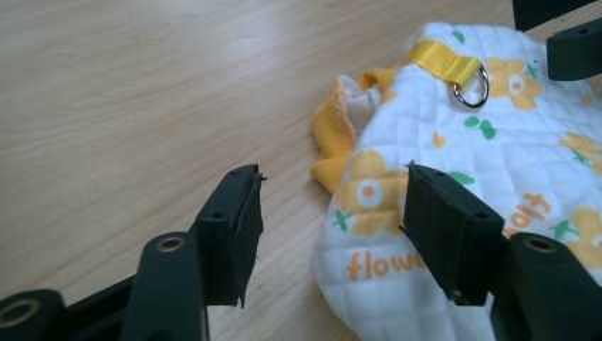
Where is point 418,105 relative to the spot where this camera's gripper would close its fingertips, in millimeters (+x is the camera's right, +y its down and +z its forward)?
(37, -33, 9)

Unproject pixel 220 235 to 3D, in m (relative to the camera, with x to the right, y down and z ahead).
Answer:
(-0.018, 0.015, 0.070)

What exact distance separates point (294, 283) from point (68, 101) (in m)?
0.187

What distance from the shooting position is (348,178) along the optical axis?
0.113m

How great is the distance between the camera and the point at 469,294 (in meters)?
0.069

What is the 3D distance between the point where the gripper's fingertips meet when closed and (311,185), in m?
0.068

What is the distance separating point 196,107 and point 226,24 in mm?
96

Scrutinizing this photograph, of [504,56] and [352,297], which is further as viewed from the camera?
[504,56]

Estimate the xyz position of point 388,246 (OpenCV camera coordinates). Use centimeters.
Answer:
(3.0, 2.6, 10.5)

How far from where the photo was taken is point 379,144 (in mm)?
112

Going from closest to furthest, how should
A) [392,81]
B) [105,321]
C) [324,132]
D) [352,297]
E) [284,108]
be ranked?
[105,321], [352,297], [392,81], [324,132], [284,108]

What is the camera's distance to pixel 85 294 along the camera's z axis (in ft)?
0.461

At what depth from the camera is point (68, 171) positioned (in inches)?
6.84

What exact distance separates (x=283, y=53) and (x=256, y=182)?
0.177 meters

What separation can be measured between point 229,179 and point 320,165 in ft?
0.278

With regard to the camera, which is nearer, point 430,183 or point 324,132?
point 430,183

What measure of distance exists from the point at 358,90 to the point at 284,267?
0.370 ft

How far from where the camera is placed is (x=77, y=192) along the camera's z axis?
16.7 cm

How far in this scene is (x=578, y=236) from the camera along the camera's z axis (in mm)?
95

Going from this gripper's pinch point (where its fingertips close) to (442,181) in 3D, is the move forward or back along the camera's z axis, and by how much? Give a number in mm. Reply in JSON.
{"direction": "back", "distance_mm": 33}

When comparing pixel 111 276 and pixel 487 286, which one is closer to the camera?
pixel 487 286

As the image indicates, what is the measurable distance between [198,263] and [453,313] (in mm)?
81

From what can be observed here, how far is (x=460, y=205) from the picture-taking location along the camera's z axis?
68 millimetres

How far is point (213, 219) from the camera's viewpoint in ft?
0.229

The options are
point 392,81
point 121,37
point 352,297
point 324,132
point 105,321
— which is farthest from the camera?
point 121,37

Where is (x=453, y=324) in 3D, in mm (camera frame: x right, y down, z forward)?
(47, 47, 94)

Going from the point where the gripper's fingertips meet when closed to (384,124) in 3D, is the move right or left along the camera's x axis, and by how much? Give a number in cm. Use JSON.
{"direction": "right", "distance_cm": 2.1}
